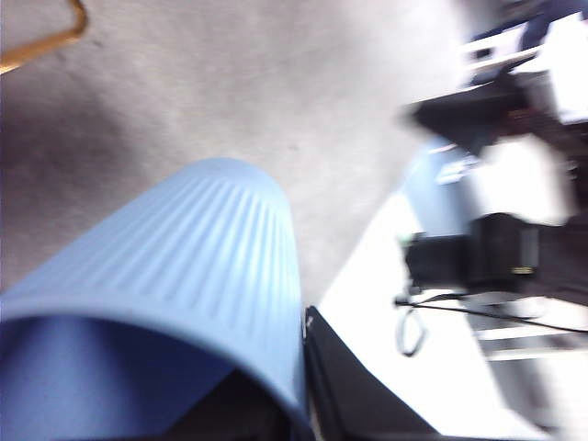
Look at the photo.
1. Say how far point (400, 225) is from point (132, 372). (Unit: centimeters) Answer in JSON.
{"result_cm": 38.9}
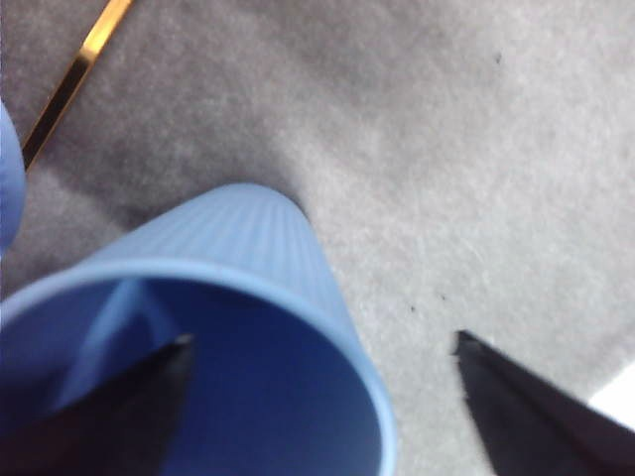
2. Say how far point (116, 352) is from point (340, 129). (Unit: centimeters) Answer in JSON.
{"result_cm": 10.7}
